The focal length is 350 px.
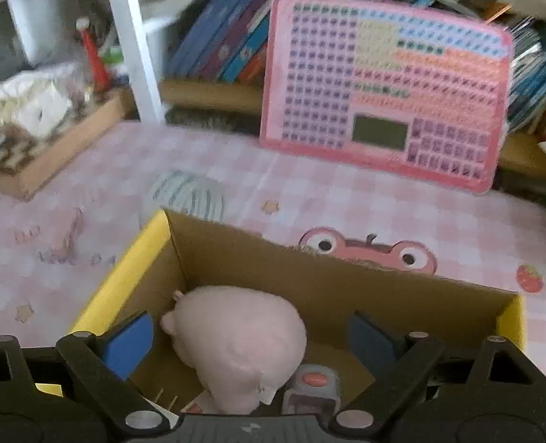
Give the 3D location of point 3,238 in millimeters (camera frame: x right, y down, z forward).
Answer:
(-365, 21, 388)

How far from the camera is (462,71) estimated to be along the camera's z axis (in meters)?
0.37

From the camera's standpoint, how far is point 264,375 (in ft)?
0.65

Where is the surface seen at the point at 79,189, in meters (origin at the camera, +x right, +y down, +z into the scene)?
(-0.272, -0.047, 0.453)

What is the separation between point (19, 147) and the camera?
466mm

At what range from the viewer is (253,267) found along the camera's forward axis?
0.24 metres

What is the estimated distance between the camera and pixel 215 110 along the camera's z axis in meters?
0.61

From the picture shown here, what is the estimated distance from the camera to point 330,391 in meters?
0.21

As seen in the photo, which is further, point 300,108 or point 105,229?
point 300,108

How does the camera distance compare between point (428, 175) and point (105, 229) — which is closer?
point (105, 229)

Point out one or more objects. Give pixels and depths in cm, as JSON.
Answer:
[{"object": "pink plush", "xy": [241, 337], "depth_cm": 20.5}]

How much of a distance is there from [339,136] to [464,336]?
30.9 centimetres

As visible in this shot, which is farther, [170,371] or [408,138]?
[408,138]

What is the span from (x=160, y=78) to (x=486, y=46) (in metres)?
0.51

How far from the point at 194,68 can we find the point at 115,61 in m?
0.16

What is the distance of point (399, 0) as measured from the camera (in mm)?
381

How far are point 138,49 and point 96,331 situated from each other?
17.89 inches

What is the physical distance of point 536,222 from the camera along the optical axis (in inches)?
14.63
